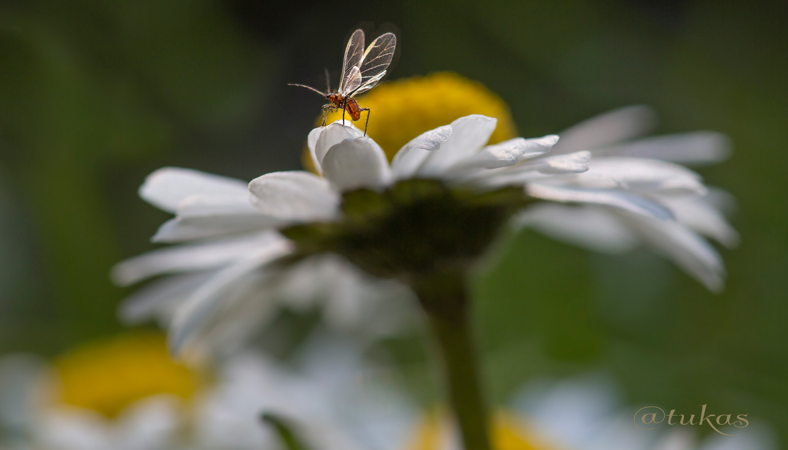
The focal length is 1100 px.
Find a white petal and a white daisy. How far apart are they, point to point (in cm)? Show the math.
White petal: pixel (192, 257), depth ≈ 4.1 cm
White daisy: pixel (407, 218), depth ≈ 3.8 cm
Offset across the image ≈ 0.8 cm
Depth offset = 4.1 - 3.8 = 0.3 cm
Total distance = √(offset across the image² + depth offset²) = √(0.8² + 0.3²) = 0.9 cm
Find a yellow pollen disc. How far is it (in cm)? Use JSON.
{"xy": [423, 110], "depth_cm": 4.1}
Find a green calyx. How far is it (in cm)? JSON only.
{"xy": [412, 229], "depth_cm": 3.8}
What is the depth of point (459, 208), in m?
0.038
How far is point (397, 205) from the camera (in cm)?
3.7
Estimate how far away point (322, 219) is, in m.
0.038
